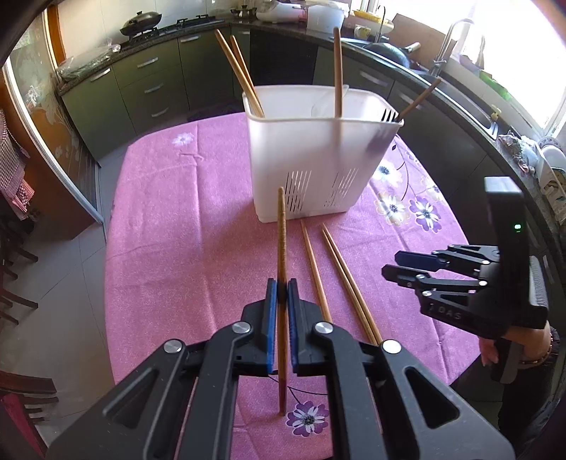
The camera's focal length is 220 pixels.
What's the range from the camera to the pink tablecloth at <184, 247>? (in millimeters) 258 mm.
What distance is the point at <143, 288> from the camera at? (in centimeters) 22.7 cm.
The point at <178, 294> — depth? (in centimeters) 23.0 cm.
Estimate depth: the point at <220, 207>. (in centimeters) 29.1 cm.
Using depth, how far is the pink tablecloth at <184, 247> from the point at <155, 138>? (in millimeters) 270 mm.
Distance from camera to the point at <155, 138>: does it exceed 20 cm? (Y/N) Y.
